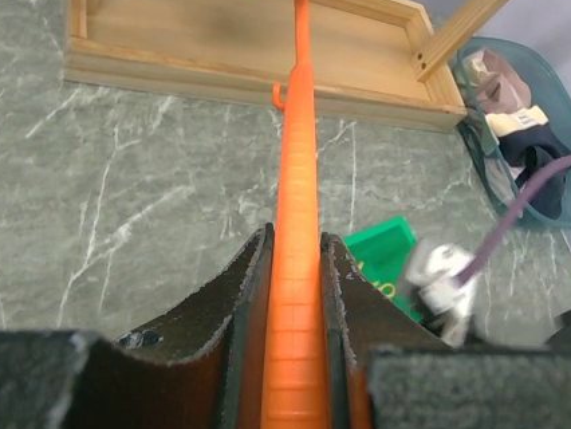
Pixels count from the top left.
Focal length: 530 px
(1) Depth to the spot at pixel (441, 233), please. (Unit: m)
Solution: The depth is 0.727 m.
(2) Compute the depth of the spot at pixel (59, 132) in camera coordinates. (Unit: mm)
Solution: I'd say 537 mm.
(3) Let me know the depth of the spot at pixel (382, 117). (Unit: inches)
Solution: Estimated at 29.6 in.
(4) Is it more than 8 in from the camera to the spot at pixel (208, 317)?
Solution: No
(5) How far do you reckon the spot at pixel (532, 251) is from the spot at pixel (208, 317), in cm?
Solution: Best guess: 82.3 cm.
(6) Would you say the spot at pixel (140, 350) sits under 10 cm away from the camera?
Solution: Yes
